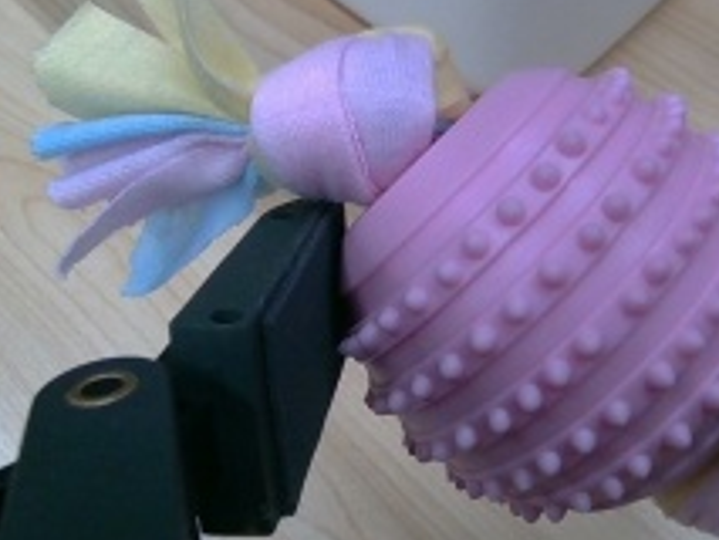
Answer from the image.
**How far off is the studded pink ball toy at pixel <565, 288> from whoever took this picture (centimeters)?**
I'd estimate 7.3 cm.

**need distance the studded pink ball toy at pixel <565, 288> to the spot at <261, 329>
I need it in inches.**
Roughly 1.2 in.

